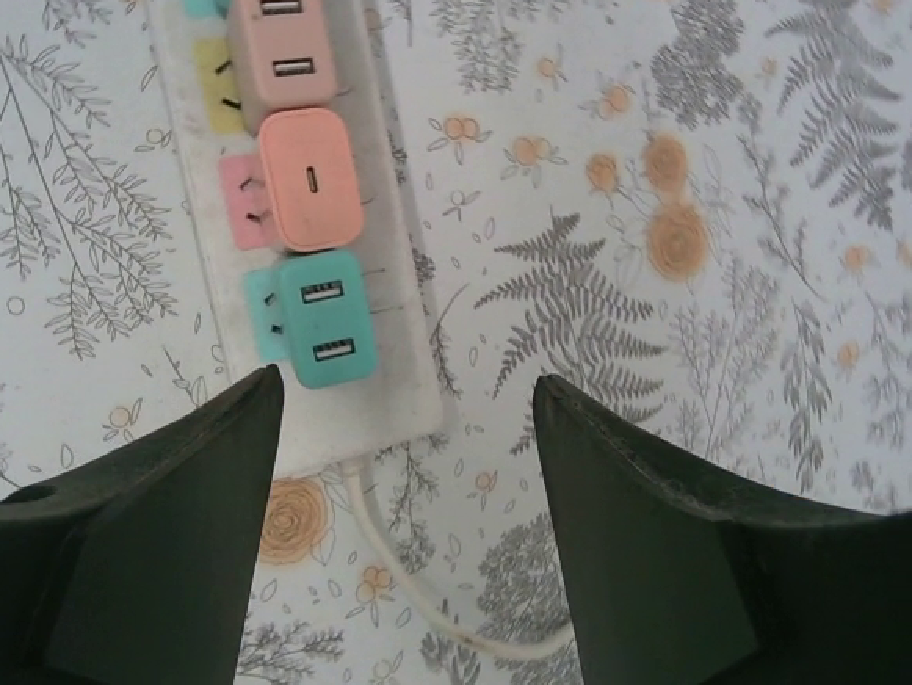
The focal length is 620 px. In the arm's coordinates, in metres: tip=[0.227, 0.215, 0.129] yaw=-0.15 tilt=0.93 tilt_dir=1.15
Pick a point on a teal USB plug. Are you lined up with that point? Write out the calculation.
Teal USB plug: pixel (307, 301)
Spot straight below the gripper: (355, 368)
Error right in the picture: about -0.015 m
Error up in the picture: about 0.022 m
Picture right, in the arm's axes = (cos(yaw), sin(yaw)) = (cos(-0.15), sin(-0.15)) = (0.989, -0.149)
Picture up, in the arm's axes = (-sin(yaw), cos(yaw)) = (0.149, 0.989)
Move = error right * picture right + error up * picture up = -0.015 * (0.989, -0.149) + 0.022 * (0.149, 0.989) = (-0.012, 0.024) m
Goal = tip + move = (0.227, 0.215) + (-0.012, 0.024) = (0.215, 0.239) m
Length of the move = sqrt((-0.012)^2 + 0.024^2) = 0.027 m
Lined up (within 0.02 m)? 0.027 >= 0.02, so no
